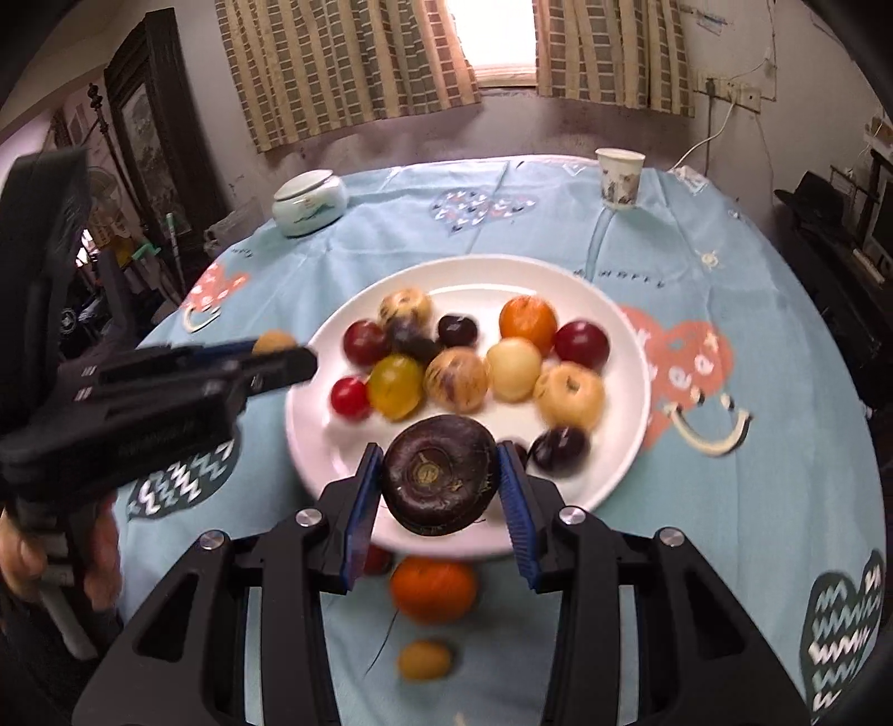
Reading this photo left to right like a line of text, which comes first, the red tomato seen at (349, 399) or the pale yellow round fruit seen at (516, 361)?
the red tomato
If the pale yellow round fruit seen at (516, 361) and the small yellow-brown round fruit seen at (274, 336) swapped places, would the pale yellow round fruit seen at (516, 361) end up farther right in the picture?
no
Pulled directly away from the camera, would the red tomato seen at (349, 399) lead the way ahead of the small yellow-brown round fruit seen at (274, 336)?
yes
